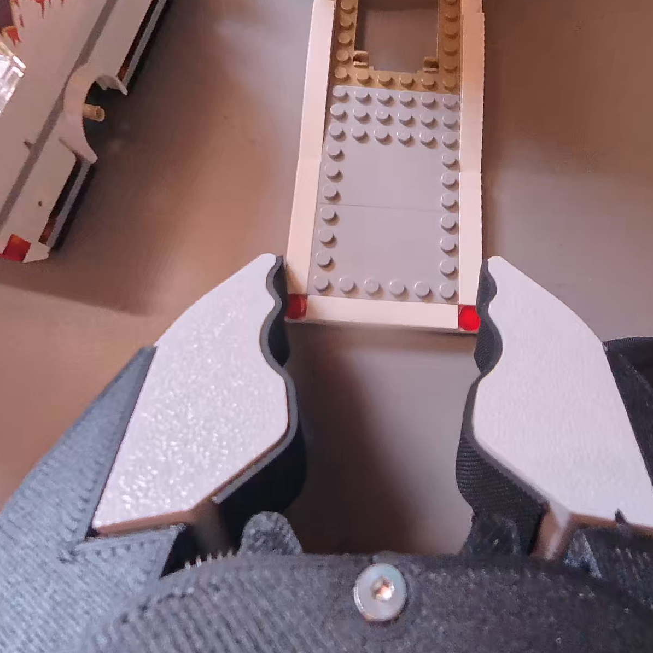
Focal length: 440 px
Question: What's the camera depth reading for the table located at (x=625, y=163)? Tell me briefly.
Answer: Roughly 145mm.

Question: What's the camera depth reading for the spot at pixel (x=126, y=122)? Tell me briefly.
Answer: Roughly 165mm.

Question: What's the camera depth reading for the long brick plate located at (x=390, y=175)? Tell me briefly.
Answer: Roughly 147mm.

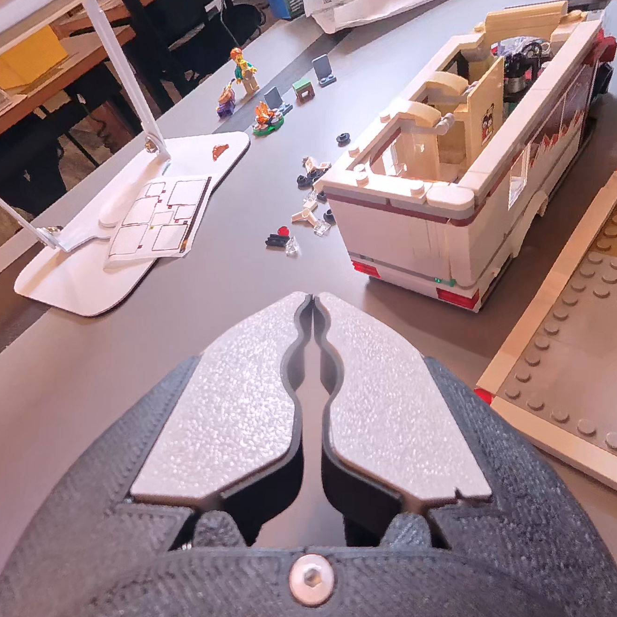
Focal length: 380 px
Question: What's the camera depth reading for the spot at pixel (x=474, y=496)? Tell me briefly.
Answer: Roughly 62mm.

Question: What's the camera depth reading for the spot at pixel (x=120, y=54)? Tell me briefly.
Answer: Roughly 311mm.

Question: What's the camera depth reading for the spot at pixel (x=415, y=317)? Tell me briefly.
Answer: Roughly 181mm.

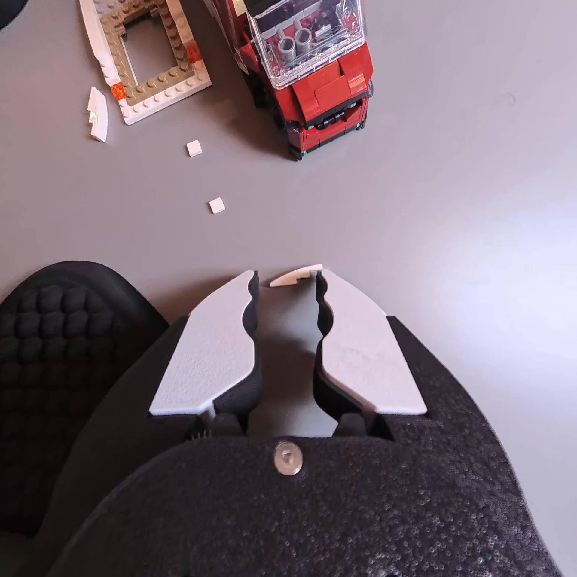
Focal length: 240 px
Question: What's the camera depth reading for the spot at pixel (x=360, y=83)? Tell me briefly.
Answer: Roughly 114mm.

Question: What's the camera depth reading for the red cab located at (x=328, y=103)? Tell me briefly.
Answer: Roughly 117mm.

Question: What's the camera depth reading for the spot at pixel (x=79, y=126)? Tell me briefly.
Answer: Roughly 171mm.

